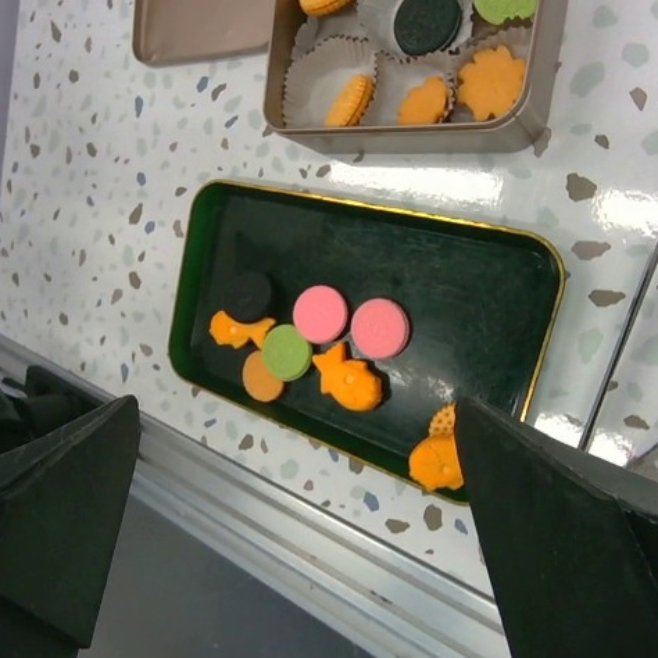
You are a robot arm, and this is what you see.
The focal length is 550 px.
* **hand lateral shift for the orange fish near (347, 378):** right by 3.6 cm
* **the green round near (285, 347) depth estimate:** 44.1 cm
* **the green round near (285, 347) left-right offset:** left by 1.2 cm
* **TCP lateral offset to the pink cookie near (381, 326):** right by 5.9 cm
